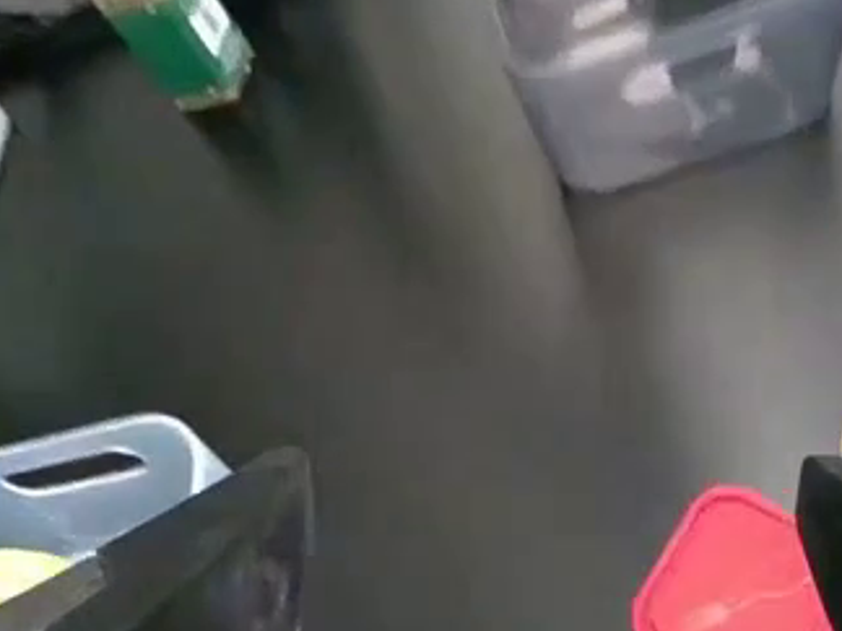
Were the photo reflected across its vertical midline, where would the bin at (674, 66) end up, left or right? left
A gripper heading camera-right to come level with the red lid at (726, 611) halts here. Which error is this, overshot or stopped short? stopped short
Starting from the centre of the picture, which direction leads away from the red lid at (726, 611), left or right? left
